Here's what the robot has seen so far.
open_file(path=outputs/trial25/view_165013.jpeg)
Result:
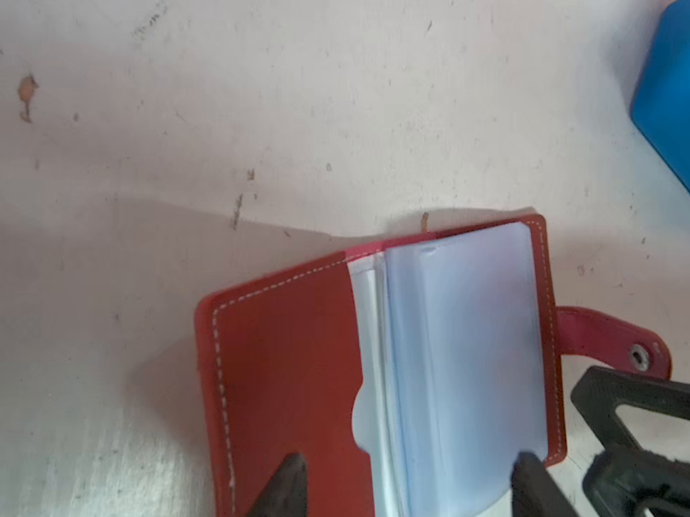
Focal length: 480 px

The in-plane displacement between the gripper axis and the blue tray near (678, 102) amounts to 13.0 centimeters right and 2.9 centimeters up.
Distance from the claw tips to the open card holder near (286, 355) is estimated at 5.7 centimeters.
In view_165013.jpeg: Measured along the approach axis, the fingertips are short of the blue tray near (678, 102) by 16.3 centimeters.
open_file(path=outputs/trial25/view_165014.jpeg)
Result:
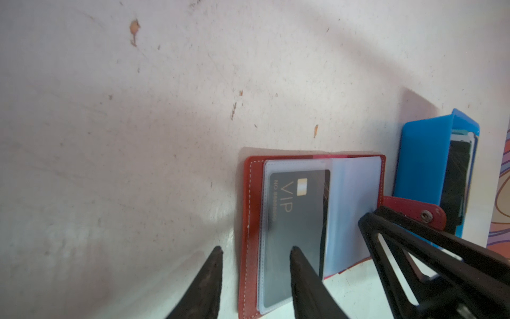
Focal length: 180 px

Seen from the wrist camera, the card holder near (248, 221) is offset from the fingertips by 0.4 centimeters left.
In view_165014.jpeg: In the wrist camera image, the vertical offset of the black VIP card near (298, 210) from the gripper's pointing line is 0.2 centimeters up.
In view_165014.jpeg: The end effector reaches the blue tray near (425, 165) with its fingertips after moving 16.6 centimeters right, 0.3 centimeters up and 8.8 centimeters forward.
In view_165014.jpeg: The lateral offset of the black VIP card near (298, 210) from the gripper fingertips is 3.0 centimeters right.
